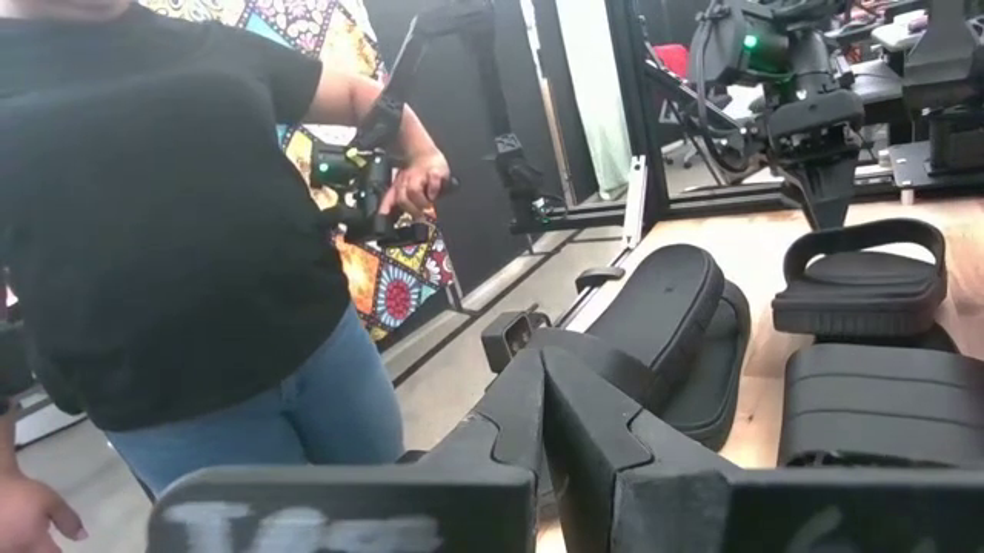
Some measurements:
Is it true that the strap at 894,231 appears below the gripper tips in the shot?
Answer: No.
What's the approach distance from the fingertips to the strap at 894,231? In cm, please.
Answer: Around 27.9cm to go.
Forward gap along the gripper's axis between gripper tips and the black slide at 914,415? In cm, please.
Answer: Looks like 9.6cm.
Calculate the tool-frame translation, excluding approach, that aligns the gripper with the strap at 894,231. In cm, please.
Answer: Shift 30.0cm right and 4.3cm down.
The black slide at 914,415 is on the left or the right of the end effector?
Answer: My answer: right.
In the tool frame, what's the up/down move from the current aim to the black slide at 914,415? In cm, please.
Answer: Estimate: 8.3cm down.
